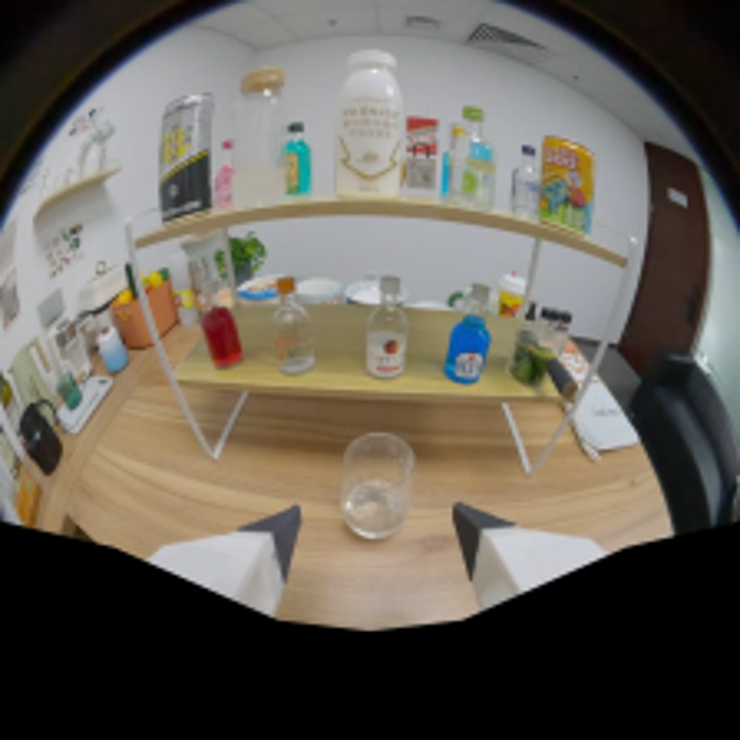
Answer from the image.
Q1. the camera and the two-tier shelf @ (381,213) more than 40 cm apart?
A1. Nope

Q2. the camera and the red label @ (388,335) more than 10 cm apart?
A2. Yep

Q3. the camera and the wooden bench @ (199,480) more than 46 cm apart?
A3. Nope

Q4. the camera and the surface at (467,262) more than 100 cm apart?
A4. Yep

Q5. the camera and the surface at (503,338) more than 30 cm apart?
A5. Yep

